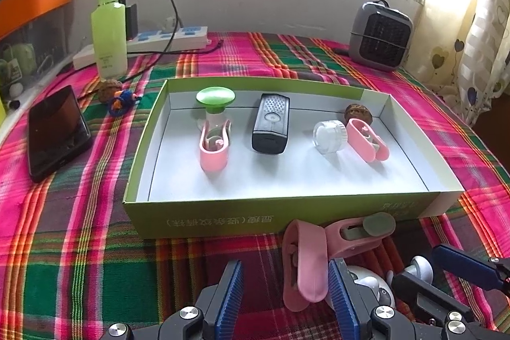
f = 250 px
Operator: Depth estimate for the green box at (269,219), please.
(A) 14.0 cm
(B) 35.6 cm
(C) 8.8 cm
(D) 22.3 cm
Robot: A
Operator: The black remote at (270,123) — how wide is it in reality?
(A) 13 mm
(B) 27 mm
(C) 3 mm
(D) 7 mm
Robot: B
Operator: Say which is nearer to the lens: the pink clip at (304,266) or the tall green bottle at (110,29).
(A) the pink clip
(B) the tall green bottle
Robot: A
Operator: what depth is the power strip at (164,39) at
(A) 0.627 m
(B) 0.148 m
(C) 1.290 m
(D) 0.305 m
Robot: D
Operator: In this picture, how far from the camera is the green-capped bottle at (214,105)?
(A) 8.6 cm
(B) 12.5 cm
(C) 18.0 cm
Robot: C
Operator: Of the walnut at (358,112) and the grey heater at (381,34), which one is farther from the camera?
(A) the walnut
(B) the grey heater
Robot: B
